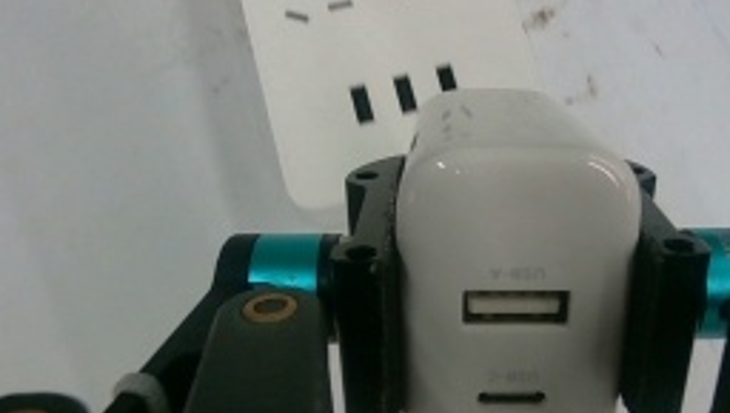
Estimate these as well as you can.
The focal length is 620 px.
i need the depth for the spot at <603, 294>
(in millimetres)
82
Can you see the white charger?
yes
